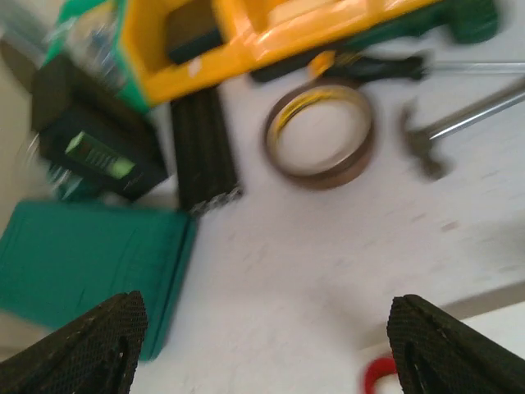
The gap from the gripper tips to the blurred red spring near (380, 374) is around 142 millimeters.
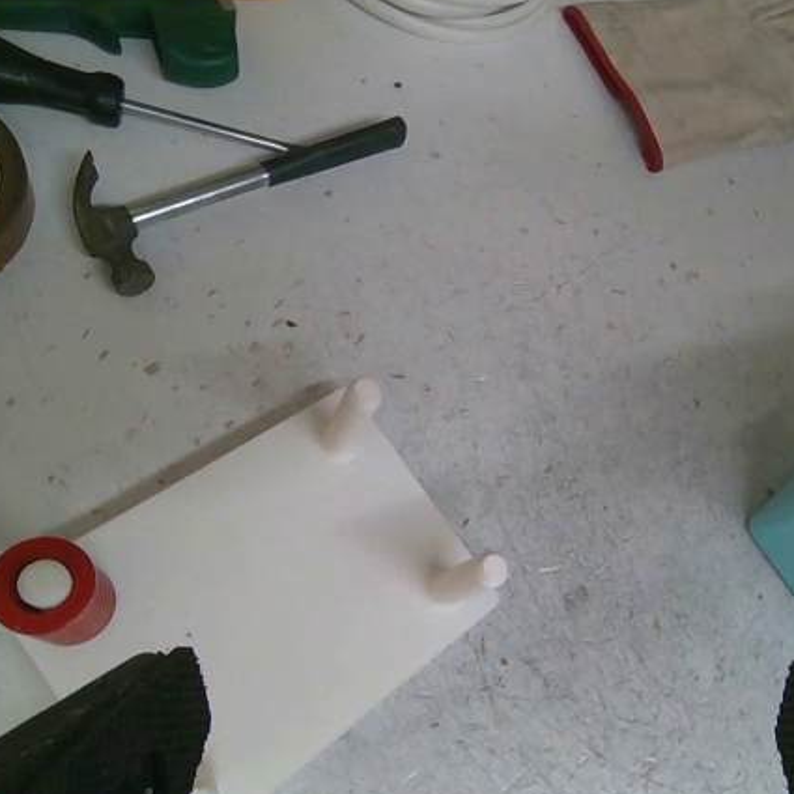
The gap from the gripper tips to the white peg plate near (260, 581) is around 220 millimeters.
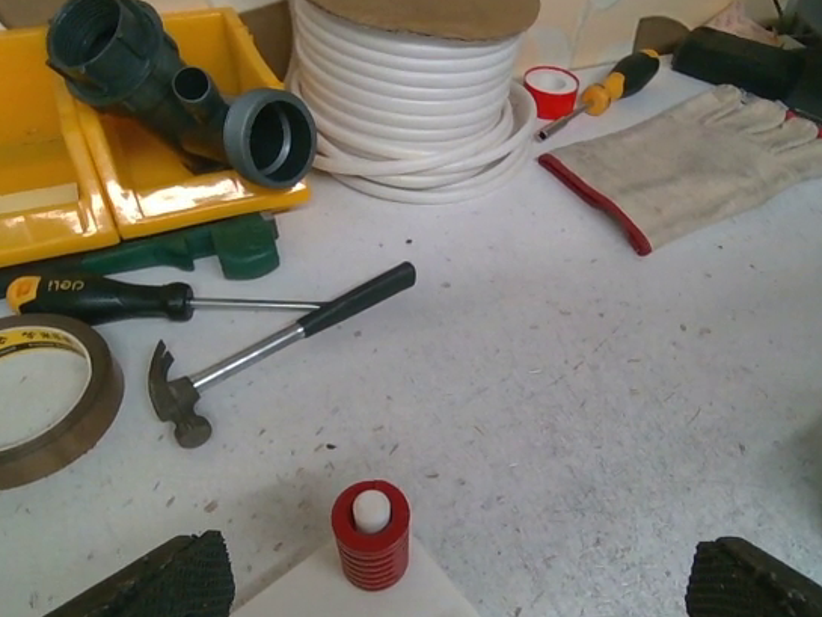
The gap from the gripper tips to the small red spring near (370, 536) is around 128 millimeters.
